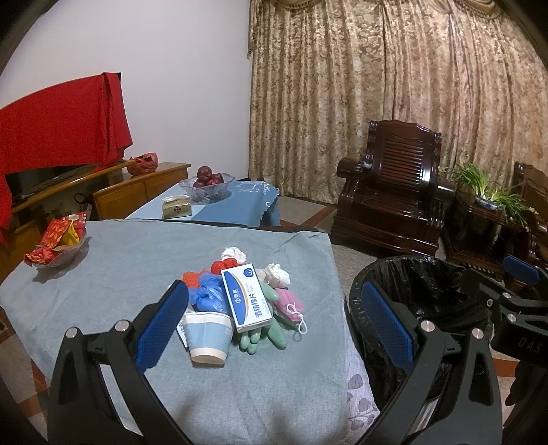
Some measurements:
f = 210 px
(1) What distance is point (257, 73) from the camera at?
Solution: 88.3 inches
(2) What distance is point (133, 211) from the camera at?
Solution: 48.5 inches
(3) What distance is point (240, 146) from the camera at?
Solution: 100.8 inches
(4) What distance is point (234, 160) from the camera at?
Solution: 99.8 inches
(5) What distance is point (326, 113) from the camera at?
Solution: 79.3 inches
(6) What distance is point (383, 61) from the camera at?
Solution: 54.1 inches
